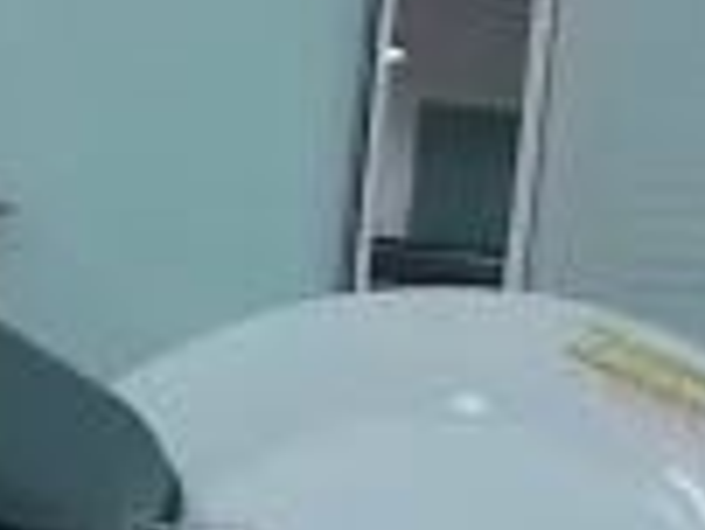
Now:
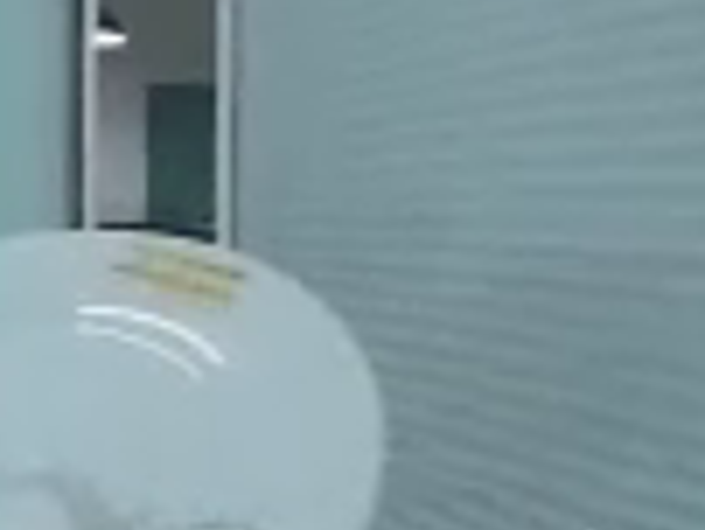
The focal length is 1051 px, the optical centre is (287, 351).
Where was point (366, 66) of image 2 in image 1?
[681, 121]
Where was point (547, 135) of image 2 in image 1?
out of view
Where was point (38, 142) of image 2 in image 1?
[323, 157]
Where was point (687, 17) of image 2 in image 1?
out of view
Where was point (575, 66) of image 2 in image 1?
out of view
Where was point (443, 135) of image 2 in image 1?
out of view
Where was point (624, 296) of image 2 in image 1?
out of view
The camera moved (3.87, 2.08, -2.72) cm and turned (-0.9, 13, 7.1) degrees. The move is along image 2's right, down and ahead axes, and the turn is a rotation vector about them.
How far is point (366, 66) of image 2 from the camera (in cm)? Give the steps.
Match in image 1: (681, 121)
Lens distortion: too large to triangulate
Estimated depth ≈ 96.8 cm
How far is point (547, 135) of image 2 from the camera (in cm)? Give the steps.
Match in image 1: out of view, so can't triangulate
Estimated depth ≈ 74.6 cm
